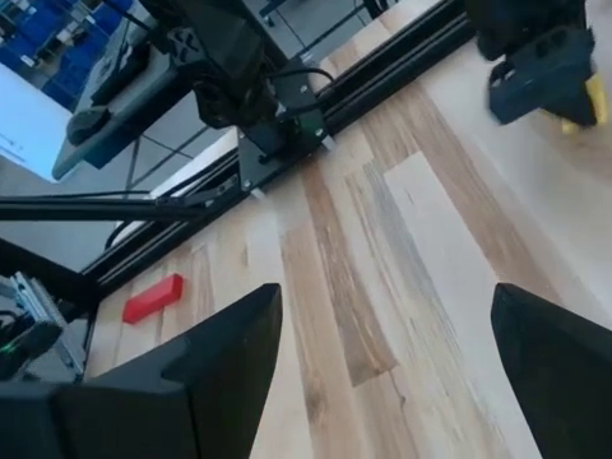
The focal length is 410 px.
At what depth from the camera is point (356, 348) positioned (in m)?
0.322

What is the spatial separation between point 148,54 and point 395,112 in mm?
698

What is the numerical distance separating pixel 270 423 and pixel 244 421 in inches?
11.07

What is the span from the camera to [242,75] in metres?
0.416

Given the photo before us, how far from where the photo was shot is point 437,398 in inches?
10.33

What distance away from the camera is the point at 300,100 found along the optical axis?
20.09 inches

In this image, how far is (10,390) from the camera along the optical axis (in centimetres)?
3.8

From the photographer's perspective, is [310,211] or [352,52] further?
[352,52]

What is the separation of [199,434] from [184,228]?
522mm

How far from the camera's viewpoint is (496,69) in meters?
0.244

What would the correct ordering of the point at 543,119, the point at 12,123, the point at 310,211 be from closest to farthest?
the point at 543,119, the point at 310,211, the point at 12,123

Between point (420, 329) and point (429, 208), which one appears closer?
point (420, 329)

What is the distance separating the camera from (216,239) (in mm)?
532

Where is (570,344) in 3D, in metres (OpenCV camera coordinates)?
(0.047, 0.021, 0.069)

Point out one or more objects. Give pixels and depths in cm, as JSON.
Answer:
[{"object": "red bar", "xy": [153, 300], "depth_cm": 52.1}]

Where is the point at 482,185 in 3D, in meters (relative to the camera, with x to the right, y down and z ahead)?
(0.145, -0.036, 0.326)

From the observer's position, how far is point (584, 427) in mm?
65

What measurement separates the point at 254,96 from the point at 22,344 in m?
0.412
